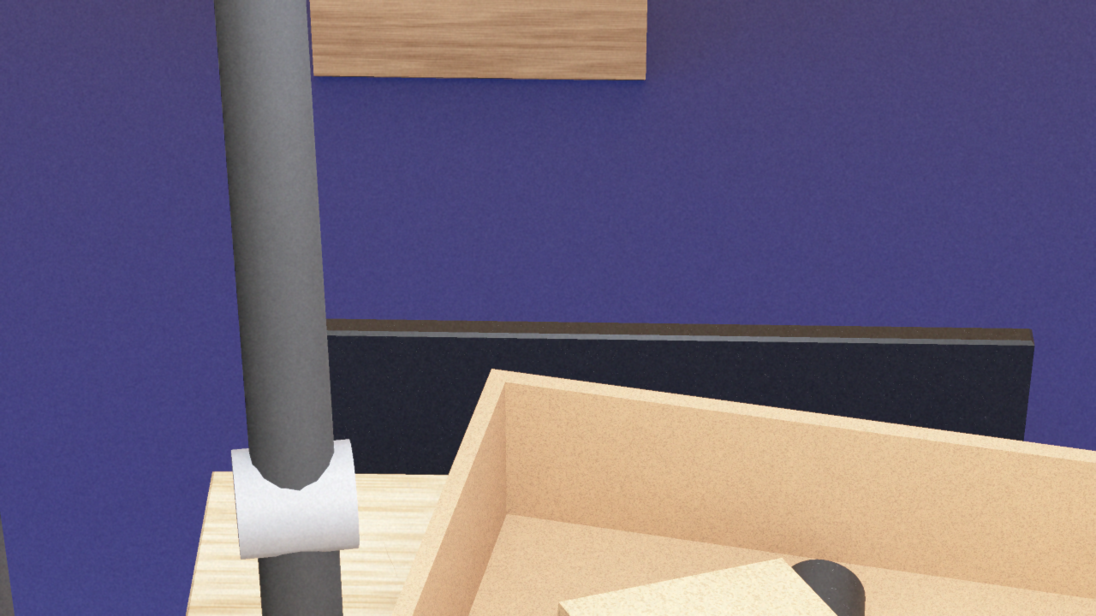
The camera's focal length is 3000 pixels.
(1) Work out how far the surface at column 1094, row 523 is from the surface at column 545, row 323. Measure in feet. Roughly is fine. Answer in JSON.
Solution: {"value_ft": 5}
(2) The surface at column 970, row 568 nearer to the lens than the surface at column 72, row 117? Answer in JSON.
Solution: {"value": true}
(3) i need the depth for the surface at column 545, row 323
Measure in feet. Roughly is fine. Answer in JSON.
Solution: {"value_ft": 11}
